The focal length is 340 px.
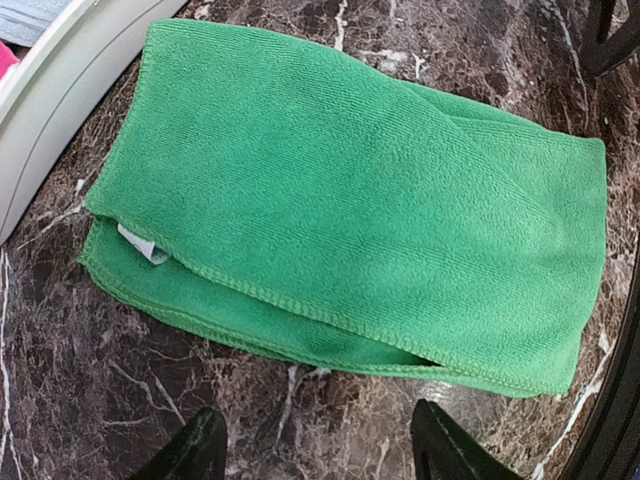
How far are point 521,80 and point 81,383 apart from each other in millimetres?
338

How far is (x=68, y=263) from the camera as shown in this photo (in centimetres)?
18.2

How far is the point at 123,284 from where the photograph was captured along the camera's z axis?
0.156 metres

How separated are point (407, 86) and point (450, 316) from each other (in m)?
0.117

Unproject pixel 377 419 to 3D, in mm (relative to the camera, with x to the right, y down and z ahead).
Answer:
(34, 91, 158)

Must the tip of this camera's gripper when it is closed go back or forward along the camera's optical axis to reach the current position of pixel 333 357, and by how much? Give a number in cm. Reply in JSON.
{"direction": "forward", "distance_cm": 5.0}

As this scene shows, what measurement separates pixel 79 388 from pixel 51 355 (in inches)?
1.25

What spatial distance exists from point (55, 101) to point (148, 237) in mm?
103

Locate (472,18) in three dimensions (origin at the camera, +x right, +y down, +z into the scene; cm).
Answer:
(10.7, -14.8, 17.8)

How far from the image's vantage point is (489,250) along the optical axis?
14.2cm

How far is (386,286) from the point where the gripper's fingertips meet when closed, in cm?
6.9

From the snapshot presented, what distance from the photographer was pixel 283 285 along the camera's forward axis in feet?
0.494

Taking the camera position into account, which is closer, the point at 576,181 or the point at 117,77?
the point at 576,181

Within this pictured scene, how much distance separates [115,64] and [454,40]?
8.43 inches

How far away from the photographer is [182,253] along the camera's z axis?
152 millimetres

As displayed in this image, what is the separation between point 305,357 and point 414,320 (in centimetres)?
4.9

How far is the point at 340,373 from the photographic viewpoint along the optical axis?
16.3 centimetres

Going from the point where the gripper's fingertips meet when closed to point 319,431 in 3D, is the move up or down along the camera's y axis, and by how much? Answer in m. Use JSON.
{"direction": "down", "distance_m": 0.045}

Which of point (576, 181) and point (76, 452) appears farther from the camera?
point (76, 452)

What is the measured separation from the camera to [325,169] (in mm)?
157

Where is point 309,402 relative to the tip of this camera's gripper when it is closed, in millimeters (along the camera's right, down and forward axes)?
(-4, 28, 70)

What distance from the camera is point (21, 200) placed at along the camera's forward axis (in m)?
0.170

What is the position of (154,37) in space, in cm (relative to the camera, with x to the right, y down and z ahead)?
(-8.5, -10.9, 14.9)

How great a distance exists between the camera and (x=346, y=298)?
0.475ft
